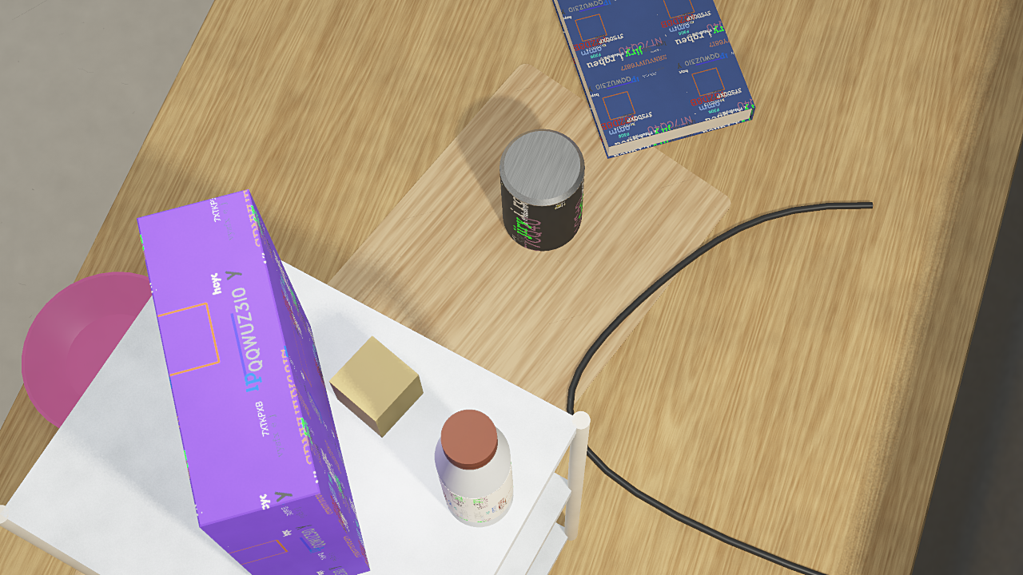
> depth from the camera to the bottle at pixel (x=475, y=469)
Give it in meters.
0.8
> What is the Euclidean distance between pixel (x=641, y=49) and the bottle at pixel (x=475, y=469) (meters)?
0.7
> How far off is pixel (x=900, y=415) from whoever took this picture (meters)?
1.3
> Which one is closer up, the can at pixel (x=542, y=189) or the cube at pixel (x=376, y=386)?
cube
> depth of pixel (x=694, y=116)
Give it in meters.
1.3
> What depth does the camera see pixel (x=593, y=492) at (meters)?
1.2
